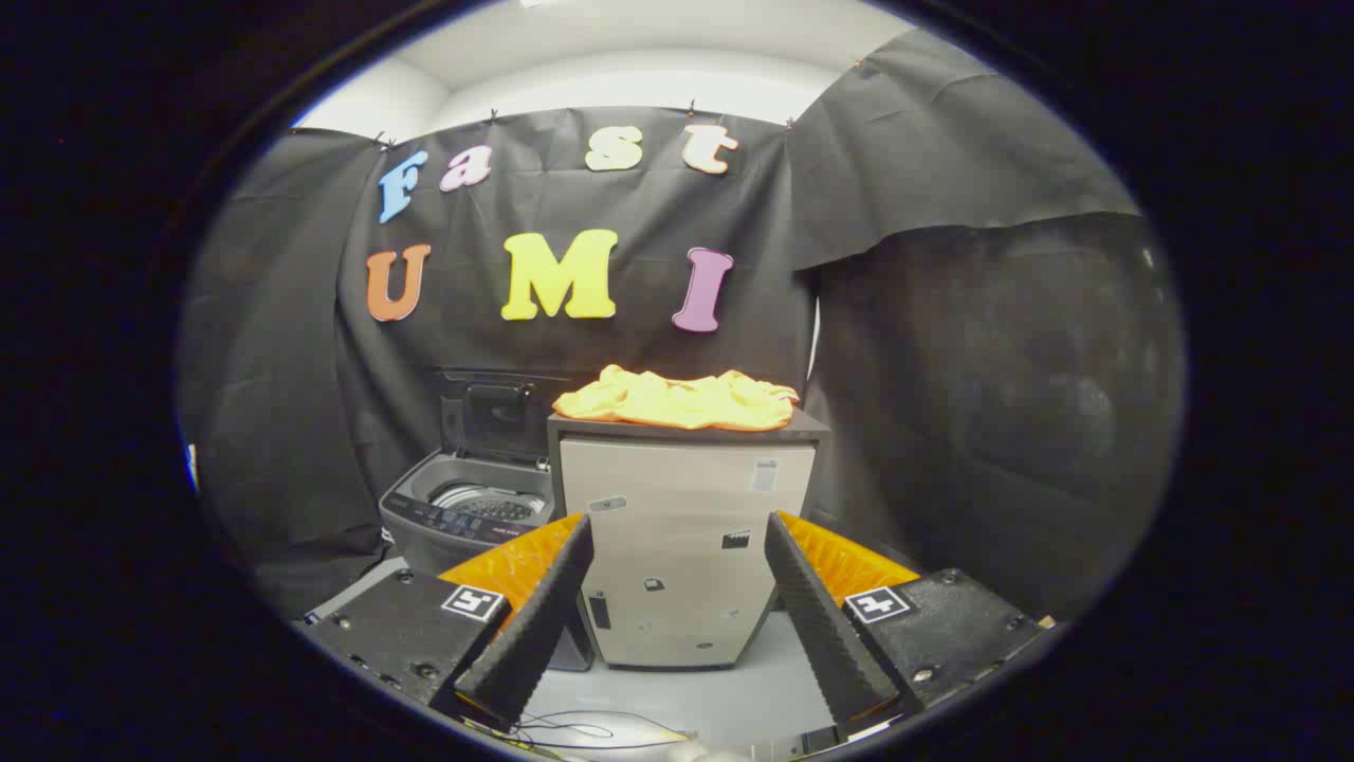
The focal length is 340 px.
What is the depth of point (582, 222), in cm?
90.4
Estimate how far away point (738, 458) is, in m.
0.43
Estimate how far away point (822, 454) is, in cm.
43.7
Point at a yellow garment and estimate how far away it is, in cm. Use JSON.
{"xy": [735, 403], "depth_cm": 49.7}
